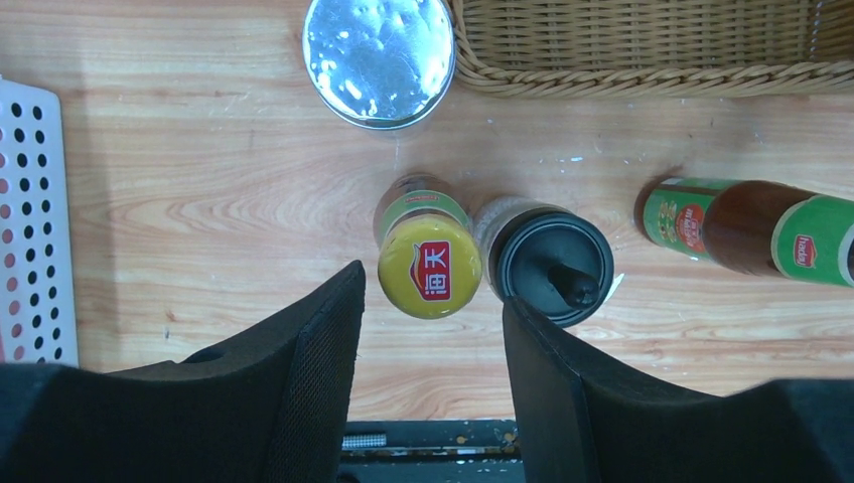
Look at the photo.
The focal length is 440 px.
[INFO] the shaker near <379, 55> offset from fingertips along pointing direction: 7.4cm.
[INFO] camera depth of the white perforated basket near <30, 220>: 27.2cm.
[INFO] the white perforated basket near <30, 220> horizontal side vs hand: Left.
